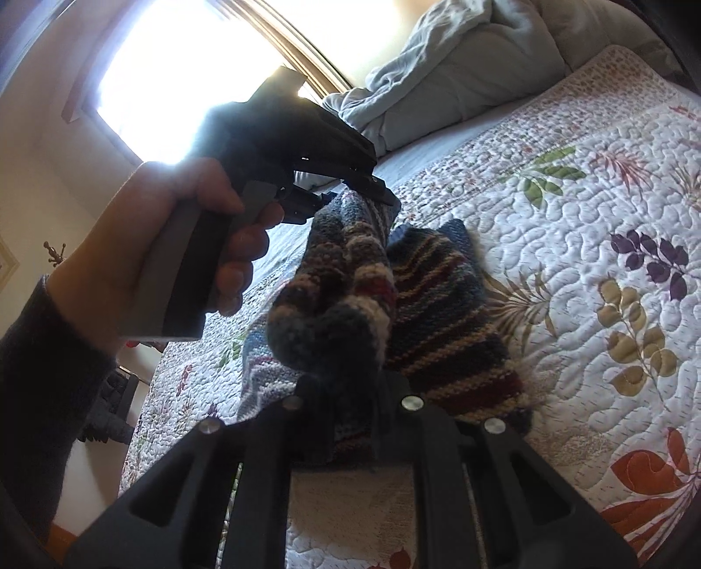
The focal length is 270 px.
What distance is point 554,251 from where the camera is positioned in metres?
0.18

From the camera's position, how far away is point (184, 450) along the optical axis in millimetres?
52

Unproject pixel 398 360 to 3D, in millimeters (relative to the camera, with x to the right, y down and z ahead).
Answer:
(34, 53, 188)

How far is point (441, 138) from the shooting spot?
0.46 meters

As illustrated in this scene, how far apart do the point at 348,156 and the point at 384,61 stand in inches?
68.37

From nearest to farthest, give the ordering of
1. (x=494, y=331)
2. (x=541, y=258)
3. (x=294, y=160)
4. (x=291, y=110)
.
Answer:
1. (x=291, y=110)
2. (x=294, y=160)
3. (x=494, y=331)
4. (x=541, y=258)

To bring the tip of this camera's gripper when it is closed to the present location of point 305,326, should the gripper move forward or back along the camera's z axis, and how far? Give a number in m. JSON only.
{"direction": "back", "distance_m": 0.045}

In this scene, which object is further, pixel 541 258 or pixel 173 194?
pixel 541 258

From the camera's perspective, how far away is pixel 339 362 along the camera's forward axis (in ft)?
0.28

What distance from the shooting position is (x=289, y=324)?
84mm

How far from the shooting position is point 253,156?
111mm

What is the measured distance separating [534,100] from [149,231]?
548 millimetres

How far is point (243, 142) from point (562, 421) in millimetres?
231

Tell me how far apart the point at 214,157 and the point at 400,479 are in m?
0.23

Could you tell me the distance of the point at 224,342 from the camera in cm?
55.4

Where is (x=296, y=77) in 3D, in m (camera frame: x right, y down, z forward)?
(-0.027, -0.102, 0.100)

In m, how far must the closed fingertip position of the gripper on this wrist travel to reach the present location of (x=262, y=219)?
0.09

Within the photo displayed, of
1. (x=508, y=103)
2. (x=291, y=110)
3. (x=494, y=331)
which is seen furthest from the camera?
(x=508, y=103)

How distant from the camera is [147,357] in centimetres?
191.9

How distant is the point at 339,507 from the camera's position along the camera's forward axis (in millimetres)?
163

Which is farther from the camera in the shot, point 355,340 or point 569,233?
point 569,233

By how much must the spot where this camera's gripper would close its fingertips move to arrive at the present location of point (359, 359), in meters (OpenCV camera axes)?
(0.001, -0.013, -0.044)

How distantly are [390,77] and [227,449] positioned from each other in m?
0.71

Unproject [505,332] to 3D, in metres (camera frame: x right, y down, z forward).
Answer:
(0.117, 0.035, 0.178)

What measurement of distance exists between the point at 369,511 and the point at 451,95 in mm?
653

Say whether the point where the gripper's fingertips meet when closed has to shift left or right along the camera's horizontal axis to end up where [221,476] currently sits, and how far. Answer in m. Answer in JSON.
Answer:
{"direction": "left", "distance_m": 0.036}

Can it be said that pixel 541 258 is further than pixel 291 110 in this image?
Yes
